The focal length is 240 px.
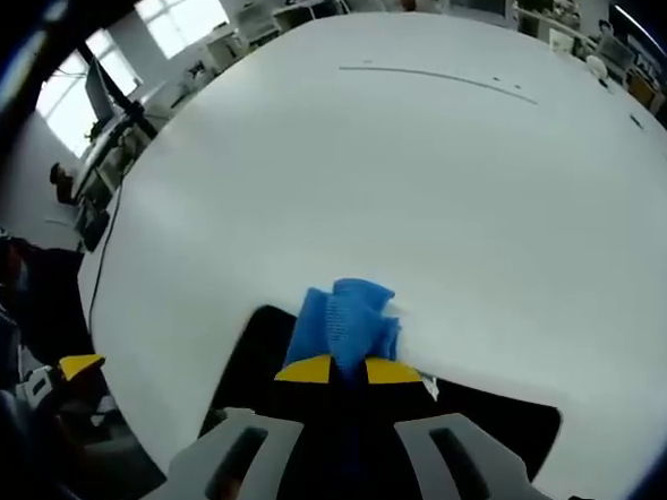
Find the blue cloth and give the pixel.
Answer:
(345, 319)

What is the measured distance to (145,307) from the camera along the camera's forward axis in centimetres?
20.1

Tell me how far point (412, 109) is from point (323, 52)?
315mm

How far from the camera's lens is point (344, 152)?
0.211m

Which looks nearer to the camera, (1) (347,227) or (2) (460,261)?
(2) (460,261)

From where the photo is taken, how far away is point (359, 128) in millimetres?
222

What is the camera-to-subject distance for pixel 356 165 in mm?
199

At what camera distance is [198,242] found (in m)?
0.213

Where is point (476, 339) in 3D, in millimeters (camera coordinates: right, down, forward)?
(87, 55, 120)

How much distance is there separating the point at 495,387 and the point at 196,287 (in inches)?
9.62

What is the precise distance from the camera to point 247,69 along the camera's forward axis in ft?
1.473

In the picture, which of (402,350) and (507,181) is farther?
(507,181)

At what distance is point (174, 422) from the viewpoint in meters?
0.138

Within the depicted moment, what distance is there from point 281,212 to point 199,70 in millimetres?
4827

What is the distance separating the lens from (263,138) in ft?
0.847

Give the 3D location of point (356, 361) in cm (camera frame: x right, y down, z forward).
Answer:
(1.0, 5.2, 10.2)

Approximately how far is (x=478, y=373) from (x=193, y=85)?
5.147m

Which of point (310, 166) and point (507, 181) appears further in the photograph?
point (310, 166)
